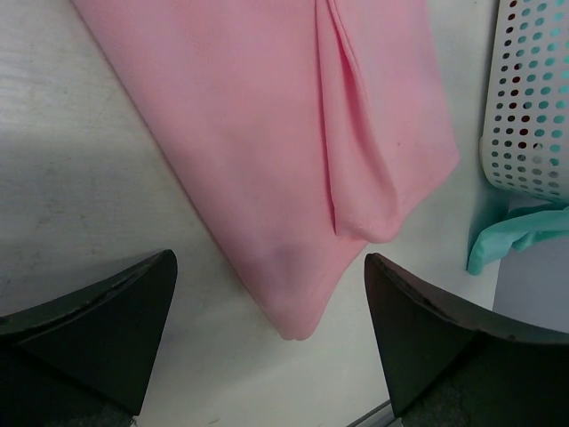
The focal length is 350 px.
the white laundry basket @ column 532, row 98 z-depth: 29.7 cm
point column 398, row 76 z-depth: 23.7 cm
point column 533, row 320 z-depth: 49.0 cm
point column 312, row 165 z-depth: 20.0 cm
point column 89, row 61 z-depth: 12.2 cm
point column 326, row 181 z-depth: 21.0 cm
